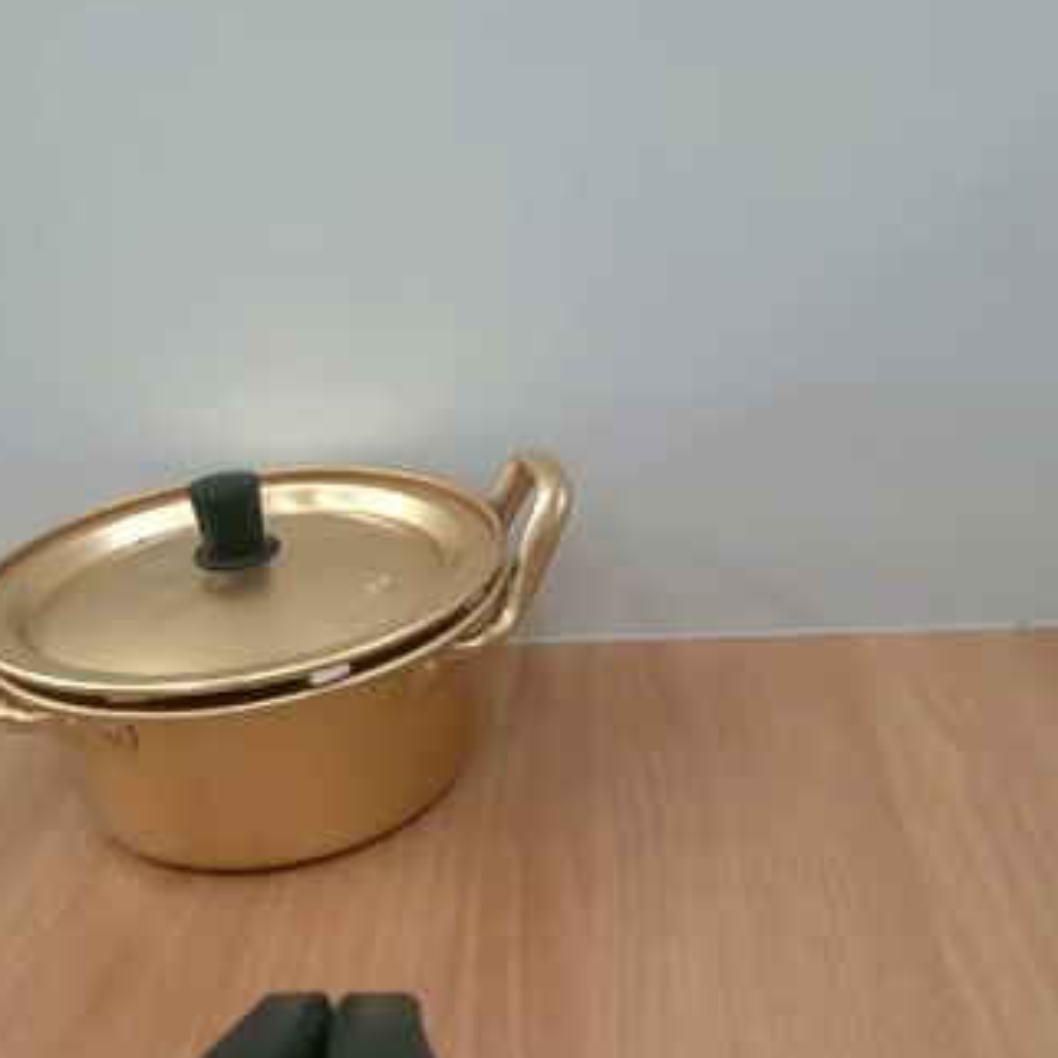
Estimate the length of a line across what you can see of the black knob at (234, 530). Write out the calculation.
Actual size ≈ 2.9 cm
Opposite edges: (229, 471), (238, 567)
Size in the image = √((238 - 229)² + (567 - 471)²) = 96 px
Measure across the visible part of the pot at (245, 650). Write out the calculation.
Actual size ≈ 12.0 cm
Opposite edges: (218, 475), (249, 870)
Size in the image = √((249 - 218)² + (870 - 475)²) = 396 px
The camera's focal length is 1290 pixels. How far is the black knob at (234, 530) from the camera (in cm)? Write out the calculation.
Depth = focal length · actual size / size in the image = 1290 · 2.9 / 96 = 39.0 cm
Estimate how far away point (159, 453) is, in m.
0.483
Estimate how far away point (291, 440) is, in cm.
47.4
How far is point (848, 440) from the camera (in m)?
0.448
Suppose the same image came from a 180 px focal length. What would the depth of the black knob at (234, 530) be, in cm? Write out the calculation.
Depth = focal length · actual size / size in the image = 180 · 2.9 / 96 = 5.4 cm
